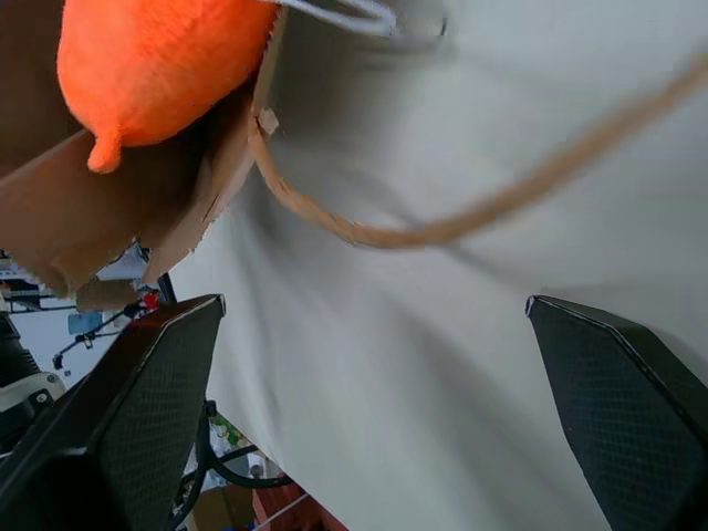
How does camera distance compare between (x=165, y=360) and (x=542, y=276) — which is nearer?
(x=165, y=360)

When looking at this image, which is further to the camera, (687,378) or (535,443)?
(535,443)

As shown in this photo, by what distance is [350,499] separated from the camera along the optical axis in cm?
18.4

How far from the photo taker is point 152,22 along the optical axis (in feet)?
0.347

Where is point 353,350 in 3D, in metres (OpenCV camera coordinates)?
(0.001, 0.034, 0.171)

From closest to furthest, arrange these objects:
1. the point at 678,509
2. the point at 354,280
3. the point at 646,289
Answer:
1. the point at 678,509
2. the point at 646,289
3. the point at 354,280

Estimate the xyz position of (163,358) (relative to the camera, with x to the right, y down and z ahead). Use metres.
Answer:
(-0.030, 0.015, 0.069)

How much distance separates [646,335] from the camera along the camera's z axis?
0.227ft

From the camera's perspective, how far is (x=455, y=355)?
12.5cm

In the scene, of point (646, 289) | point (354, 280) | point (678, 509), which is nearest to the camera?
point (678, 509)

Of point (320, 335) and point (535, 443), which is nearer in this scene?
point (535, 443)

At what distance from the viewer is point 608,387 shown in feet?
0.233

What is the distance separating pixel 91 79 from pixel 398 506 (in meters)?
0.166

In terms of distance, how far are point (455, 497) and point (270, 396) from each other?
0.154 m

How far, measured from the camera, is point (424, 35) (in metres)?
0.117

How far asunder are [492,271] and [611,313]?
2.9 centimetres

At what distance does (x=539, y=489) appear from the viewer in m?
0.101

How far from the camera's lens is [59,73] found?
126 mm

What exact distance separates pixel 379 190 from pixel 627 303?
0.258 feet

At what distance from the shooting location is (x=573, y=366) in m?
0.081

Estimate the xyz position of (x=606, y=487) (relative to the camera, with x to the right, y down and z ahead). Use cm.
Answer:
(4.4, 3.8, 7.3)

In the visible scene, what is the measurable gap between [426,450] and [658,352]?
89 mm

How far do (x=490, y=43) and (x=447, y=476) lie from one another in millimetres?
120
